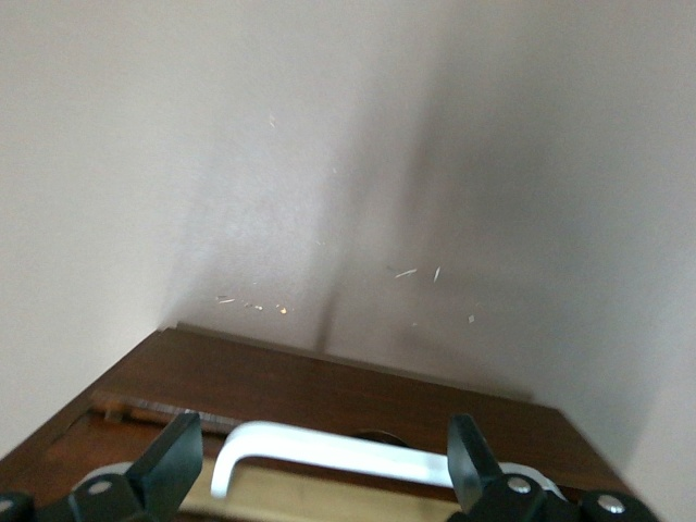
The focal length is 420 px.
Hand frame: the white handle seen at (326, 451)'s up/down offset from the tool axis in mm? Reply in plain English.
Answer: Target offset 20 mm down.
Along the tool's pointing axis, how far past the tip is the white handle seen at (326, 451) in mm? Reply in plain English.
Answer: Around 16 mm to go.
